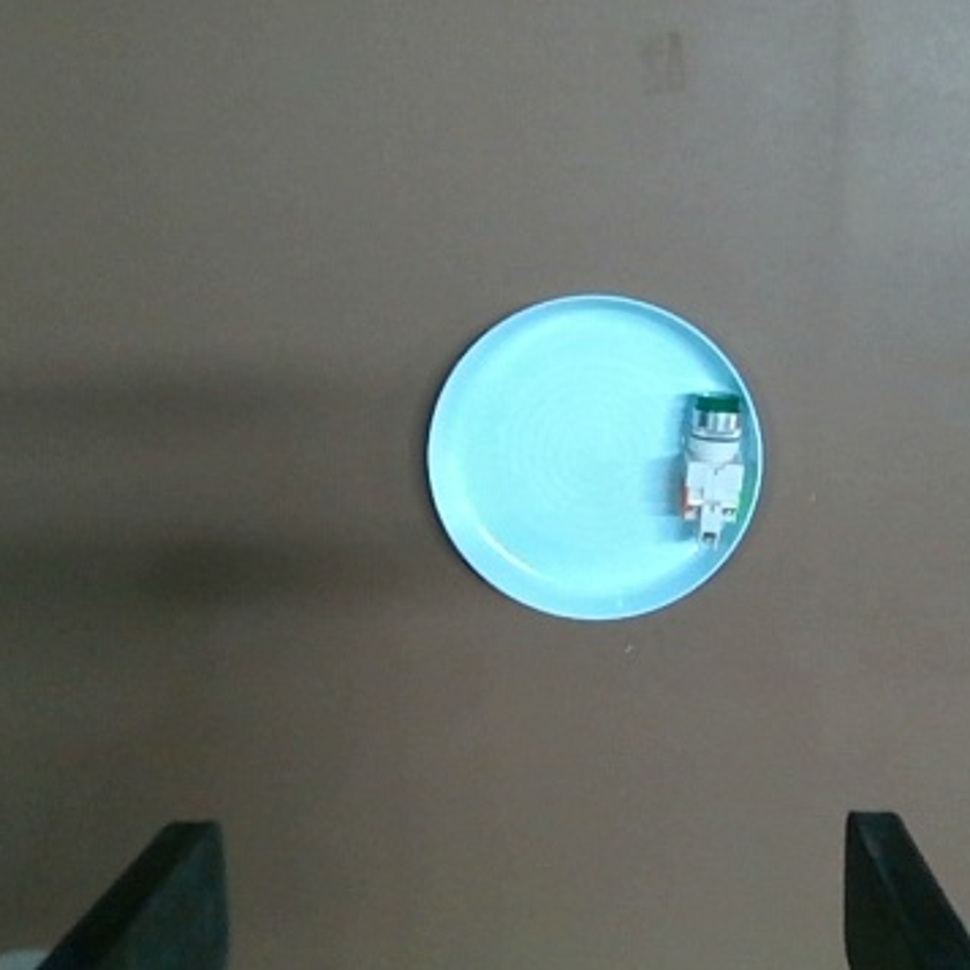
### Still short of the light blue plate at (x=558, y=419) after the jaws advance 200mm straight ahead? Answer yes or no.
yes

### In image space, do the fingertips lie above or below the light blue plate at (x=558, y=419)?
below

